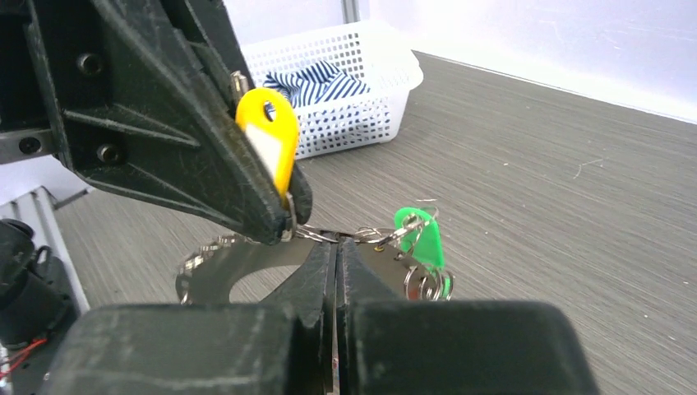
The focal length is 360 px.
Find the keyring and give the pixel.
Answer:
(215, 272)

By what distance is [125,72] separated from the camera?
11.0cm

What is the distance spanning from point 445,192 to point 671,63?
360 millimetres

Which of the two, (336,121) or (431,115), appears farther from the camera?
(431,115)

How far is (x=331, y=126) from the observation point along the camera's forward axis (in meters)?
0.48

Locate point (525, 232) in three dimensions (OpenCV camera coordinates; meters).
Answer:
(0.199, 0.034, 0.389)

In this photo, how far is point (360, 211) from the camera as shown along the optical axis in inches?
17.69

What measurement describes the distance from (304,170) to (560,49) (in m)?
0.46

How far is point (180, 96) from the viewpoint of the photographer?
3.86 inches

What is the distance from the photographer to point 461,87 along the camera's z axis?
0.62 meters

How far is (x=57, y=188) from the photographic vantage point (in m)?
0.60

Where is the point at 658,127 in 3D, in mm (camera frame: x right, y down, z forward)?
(422, -99, 471)

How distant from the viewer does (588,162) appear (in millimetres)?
448

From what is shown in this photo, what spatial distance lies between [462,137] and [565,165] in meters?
0.14

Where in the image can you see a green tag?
(421,237)

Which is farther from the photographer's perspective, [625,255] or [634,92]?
[634,92]

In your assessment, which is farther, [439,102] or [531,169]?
[439,102]

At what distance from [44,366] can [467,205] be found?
0.49 m

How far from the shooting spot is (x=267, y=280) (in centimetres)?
39.8
